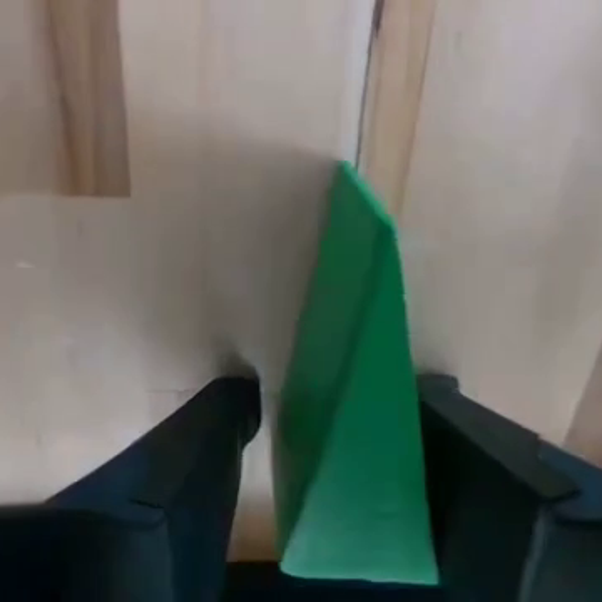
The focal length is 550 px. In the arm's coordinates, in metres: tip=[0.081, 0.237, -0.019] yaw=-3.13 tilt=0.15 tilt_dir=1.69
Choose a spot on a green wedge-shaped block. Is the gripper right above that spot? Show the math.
Green wedge-shaped block: at (352, 385)
Going straight down, the gripper lands at: (327, 394)
Gap right in the picture ≈ 0.000 m
Gap up in the picture ≈ 0.019 m
Picture right, in the arm's axes = (cos(yaw), sin(yaw)) = (cos(-3.13), sin(-3.13)) = (-1.000, -0.012)
Picture up, in the arm's axes = (-sin(yaw), cos(yaw)) = (0.012, -1.000)
Move = gap right · picture right + gap up · picture up = 0.000 · (-1.000, -0.012) + 0.019 · (0.012, -1.000) = (0.000, -0.019) m
Target = tip + move = (0.081, 0.237) + (0.000, -0.019) = (0.081, 0.218) m
Length of the move = √(0.000² + (-0.019)²) = 0.019 m
Lined up (within 0.02 m)? 0.019 < 0.02, so yes
